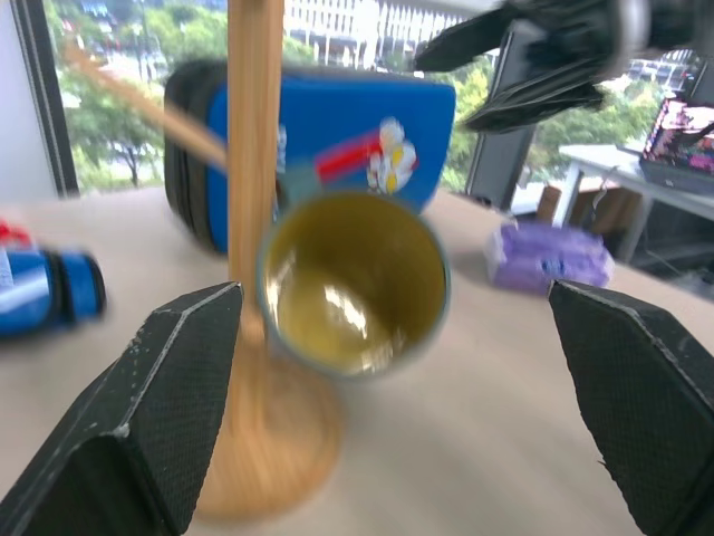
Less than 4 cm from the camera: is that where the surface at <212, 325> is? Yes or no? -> no
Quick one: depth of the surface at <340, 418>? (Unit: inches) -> approx. 11.8 in
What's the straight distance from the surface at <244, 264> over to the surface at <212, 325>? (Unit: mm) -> approx. 130 mm
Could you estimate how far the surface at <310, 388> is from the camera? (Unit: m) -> approx. 0.310 m
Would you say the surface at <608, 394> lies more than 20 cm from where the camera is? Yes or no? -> no
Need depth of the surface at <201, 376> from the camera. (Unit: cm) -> approx. 7.6 cm
